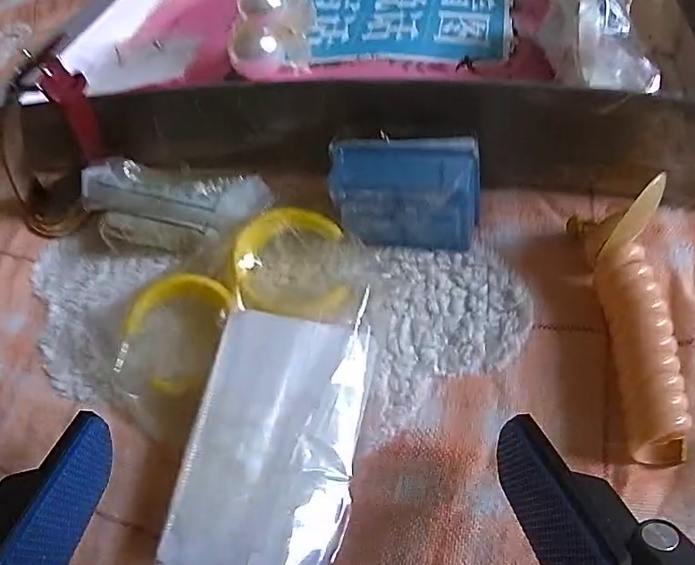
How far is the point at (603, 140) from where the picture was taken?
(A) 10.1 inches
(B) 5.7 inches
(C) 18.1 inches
B
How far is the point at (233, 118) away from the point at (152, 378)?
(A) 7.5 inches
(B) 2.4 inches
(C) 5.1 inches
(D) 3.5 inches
D
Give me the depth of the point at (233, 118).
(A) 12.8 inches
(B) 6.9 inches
B
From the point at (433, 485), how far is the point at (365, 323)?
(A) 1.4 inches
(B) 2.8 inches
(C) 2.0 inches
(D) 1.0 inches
C
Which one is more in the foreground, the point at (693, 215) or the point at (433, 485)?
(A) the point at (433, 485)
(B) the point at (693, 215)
A
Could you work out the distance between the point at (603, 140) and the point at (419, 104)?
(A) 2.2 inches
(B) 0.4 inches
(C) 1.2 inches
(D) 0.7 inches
A
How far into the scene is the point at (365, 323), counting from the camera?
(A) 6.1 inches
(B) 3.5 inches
A
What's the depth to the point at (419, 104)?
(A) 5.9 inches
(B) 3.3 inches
A
